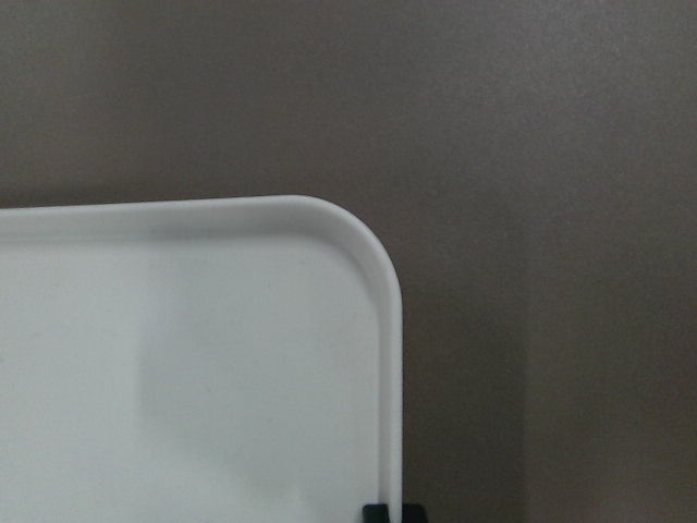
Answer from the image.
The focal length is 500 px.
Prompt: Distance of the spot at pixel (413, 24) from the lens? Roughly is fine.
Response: 184mm.

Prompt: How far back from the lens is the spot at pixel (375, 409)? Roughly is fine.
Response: 164mm.

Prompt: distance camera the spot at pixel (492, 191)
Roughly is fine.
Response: 176mm.

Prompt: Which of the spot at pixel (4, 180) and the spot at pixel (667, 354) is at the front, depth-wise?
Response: The spot at pixel (667, 354).

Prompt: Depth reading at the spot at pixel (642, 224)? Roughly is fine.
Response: 168mm.

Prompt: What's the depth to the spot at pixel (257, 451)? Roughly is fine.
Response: 166mm.

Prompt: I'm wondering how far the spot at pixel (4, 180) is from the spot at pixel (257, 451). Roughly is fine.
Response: 150mm.

